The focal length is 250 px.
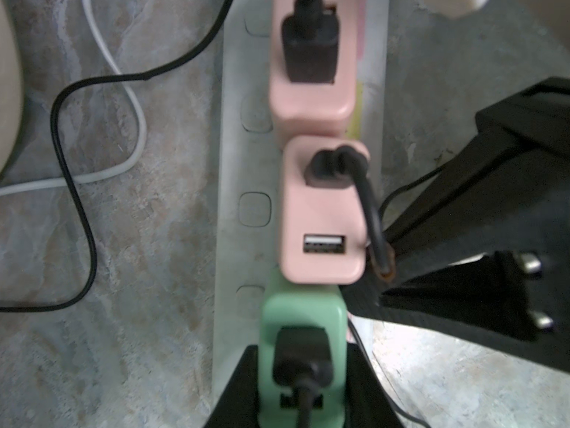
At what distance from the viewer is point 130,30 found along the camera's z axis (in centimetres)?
15.2

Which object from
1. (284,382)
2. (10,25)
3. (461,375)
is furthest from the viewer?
(461,375)

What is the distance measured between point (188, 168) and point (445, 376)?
19.3 cm

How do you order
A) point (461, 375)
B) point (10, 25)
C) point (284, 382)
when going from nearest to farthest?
1. point (284, 382)
2. point (10, 25)
3. point (461, 375)

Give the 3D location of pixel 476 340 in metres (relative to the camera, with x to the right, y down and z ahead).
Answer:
(0.066, 0.040, 0.079)

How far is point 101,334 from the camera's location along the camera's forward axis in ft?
0.517

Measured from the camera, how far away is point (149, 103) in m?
0.152

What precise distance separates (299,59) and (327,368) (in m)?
0.073

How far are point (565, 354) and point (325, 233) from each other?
7.7 cm

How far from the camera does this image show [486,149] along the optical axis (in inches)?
2.86

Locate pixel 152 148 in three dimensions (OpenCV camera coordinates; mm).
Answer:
(-78, -36, 153)

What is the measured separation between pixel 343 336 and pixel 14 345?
0.677 feet

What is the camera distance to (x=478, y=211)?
6.3 cm

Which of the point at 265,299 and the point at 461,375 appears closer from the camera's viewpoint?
the point at 265,299

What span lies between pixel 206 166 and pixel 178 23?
0.262 ft

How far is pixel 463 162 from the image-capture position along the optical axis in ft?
0.254

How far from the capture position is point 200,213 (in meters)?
0.151

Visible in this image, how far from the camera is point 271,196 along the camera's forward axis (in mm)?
119

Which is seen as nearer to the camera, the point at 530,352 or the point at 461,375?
the point at 530,352

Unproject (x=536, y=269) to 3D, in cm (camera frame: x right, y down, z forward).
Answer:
(6.5, 1.3, 5.9)

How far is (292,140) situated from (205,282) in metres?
0.110

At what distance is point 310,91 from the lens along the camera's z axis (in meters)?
0.071

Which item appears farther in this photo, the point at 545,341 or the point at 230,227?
the point at 230,227
